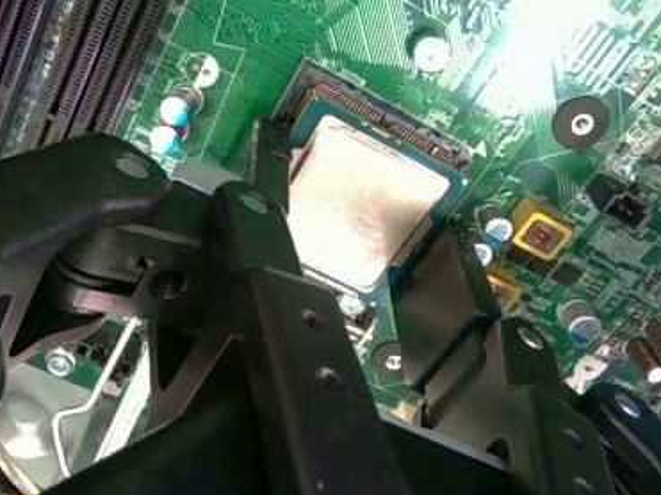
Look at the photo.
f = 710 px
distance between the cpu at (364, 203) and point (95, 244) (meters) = 0.064
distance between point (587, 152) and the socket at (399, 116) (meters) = 0.043
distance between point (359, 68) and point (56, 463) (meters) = 0.145
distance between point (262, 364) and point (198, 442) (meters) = 0.012
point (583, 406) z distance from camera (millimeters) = 122
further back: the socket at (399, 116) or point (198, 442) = socket at (399, 116)
